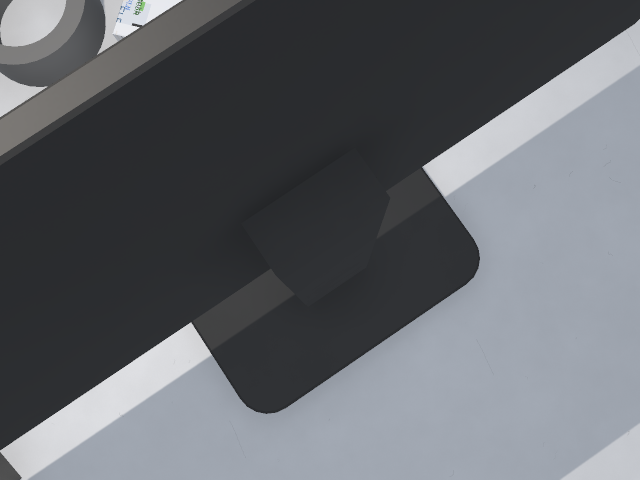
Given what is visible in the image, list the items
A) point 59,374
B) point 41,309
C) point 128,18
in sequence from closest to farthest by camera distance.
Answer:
point 41,309 < point 59,374 < point 128,18

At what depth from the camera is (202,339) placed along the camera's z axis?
1.777 feet

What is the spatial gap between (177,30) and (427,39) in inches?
4.27

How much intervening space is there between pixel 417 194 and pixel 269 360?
0.17 metres

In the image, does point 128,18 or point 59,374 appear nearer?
point 59,374

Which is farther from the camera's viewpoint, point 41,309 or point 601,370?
point 601,370

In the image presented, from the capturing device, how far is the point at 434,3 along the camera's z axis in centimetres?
19.3

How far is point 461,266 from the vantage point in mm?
542

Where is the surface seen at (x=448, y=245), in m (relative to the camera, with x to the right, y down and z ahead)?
(0.101, 0.004, 0.545)

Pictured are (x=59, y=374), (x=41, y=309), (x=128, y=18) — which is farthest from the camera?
(x=128, y=18)

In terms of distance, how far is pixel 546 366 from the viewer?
21.22 inches

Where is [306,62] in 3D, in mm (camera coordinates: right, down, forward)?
(-3, -44, 174)

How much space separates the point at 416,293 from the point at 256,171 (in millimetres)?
329

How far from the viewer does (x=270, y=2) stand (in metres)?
0.14

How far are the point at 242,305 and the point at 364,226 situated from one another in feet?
0.84

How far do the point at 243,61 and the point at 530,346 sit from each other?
44.6 centimetres

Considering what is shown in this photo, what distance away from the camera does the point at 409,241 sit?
0.55m

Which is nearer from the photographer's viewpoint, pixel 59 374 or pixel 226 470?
pixel 59 374

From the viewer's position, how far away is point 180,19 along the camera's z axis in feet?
0.43

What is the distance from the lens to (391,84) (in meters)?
0.24

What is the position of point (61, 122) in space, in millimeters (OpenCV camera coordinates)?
(-48, -22, 129)

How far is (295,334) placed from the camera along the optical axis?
1.767ft

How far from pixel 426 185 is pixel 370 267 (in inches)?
3.12
